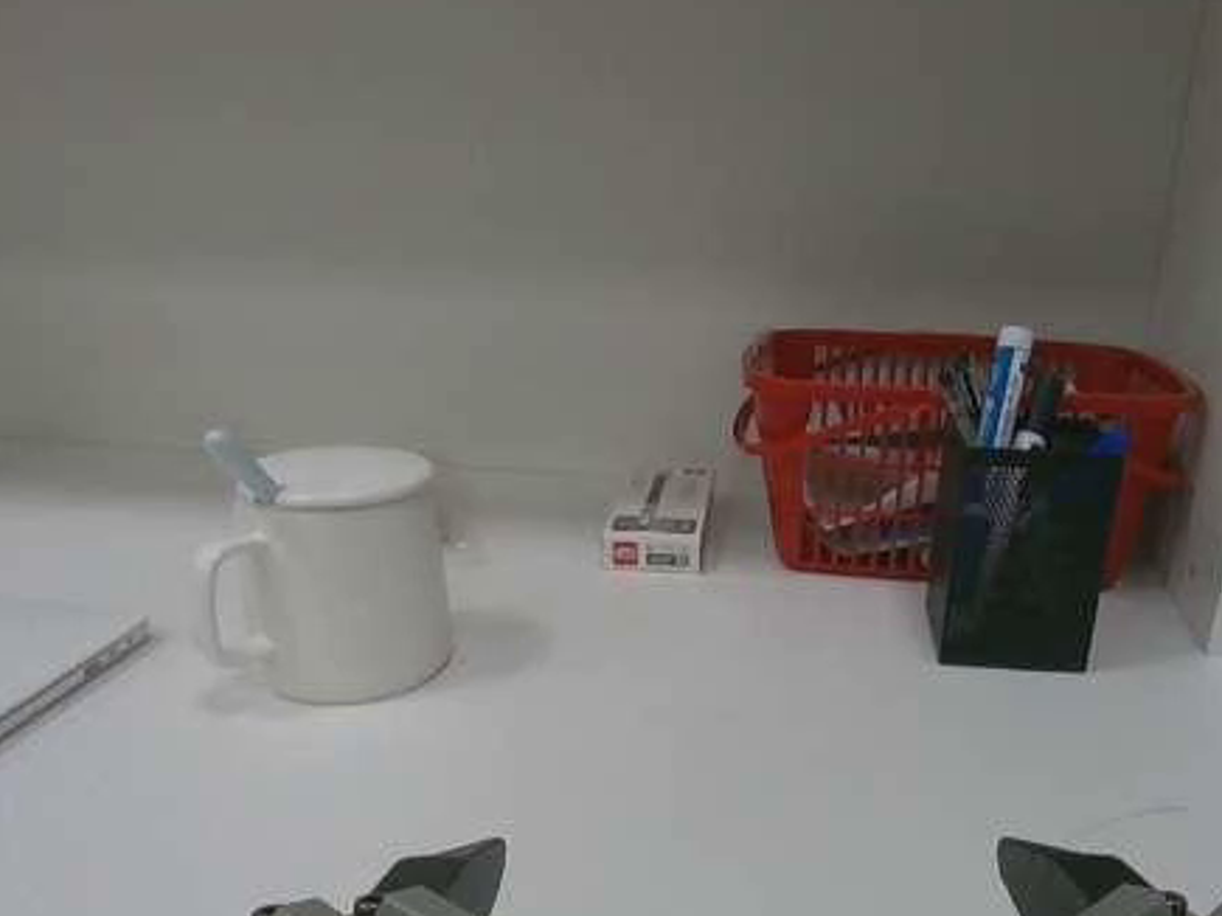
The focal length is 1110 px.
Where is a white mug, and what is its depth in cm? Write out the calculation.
Pixel: (338, 574)
Endpoints: (315, 704), (339, 444)
Size in pixels = sqrt((339 - 315)^2 + (704 - 444)^2) = 261 px
Real size: about 11.9 cm
Distance = focal length * real size / size in pixels = 1110 * 11.9 / 261 = 50.6 cm
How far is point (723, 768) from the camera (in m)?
0.453
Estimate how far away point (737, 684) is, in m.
0.519
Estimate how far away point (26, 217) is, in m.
0.807
